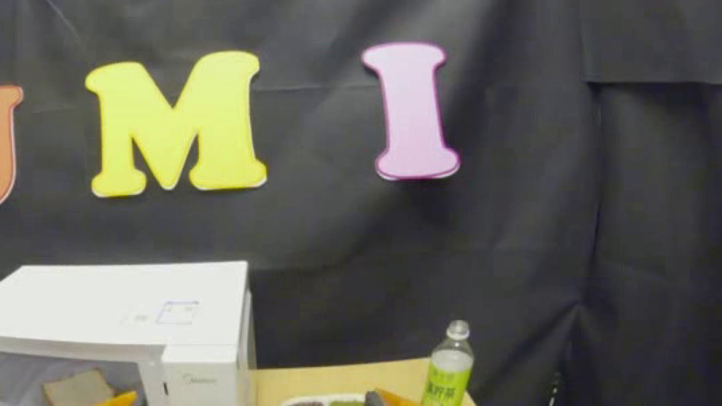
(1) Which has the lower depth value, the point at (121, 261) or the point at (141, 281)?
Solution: That's the point at (141, 281).
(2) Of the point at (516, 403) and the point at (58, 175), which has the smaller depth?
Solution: That would be the point at (58, 175).
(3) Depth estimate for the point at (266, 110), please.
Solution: Looks like 80.7 cm.
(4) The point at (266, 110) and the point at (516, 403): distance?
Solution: It's about 106.3 cm.
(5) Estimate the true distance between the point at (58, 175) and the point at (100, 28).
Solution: I get 36.1 cm.
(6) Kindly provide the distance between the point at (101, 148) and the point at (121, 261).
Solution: My estimate is 27.1 cm.
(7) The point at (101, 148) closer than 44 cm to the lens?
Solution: no
